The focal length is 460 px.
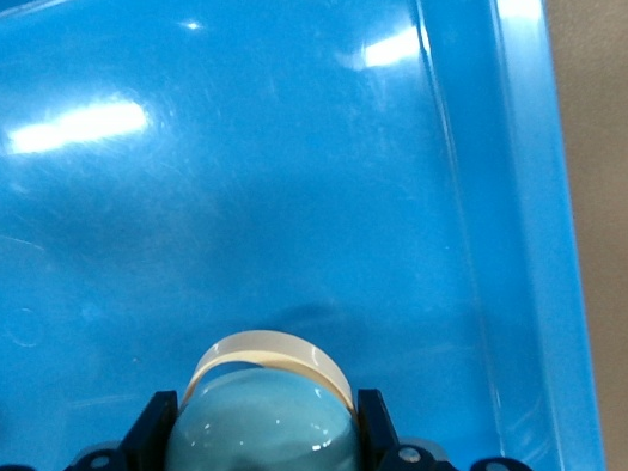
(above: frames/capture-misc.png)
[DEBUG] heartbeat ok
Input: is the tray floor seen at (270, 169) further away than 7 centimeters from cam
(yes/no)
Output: yes
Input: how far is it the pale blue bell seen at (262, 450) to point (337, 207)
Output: 8.2 centimeters
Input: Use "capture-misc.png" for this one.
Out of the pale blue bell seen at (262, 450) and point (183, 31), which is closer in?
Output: the pale blue bell seen at (262, 450)
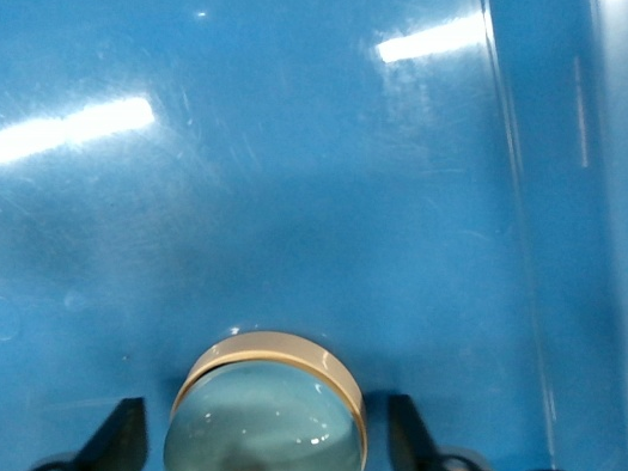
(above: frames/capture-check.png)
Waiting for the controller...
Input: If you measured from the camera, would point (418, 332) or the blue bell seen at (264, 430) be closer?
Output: the blue bell seen at (264, 430)
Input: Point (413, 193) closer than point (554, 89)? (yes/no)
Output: no
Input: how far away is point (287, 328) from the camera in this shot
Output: 14.9 centimeters
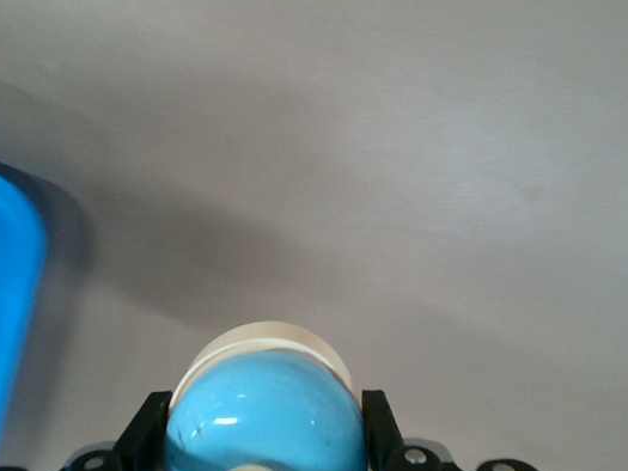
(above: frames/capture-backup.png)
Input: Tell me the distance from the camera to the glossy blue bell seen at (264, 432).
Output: 11.4 centimeters
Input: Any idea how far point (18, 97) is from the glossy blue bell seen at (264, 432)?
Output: 24.4 centimeters
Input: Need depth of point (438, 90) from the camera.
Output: 25.7 centimeters
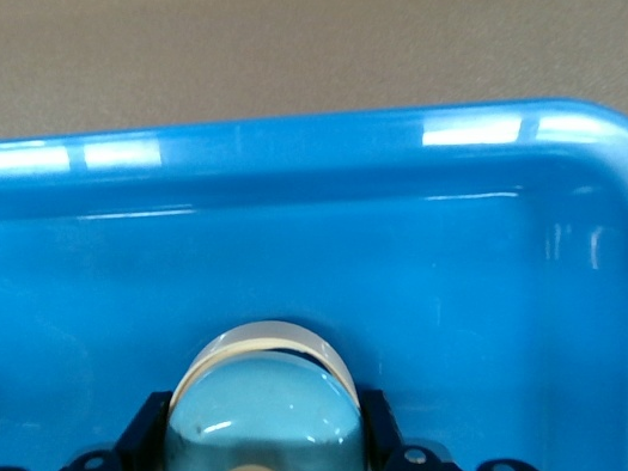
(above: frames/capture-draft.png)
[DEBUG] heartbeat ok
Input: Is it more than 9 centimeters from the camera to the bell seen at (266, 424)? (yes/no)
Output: yes
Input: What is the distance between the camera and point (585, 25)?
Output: 14.3 centimeters
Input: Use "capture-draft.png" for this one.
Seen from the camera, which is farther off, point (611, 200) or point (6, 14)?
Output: point (6, 14)
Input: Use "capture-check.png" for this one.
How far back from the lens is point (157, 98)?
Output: 13.6 centimeters
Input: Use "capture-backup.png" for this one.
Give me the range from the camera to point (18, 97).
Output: 25.4 centimeters
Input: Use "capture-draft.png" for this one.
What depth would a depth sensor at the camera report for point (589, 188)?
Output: 12.3 centimeters
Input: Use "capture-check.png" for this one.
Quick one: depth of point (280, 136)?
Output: 13.6 centimeters
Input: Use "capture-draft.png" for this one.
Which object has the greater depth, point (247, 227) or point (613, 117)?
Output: point (247, 227)
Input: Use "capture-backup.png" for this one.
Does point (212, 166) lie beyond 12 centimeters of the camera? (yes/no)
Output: yes
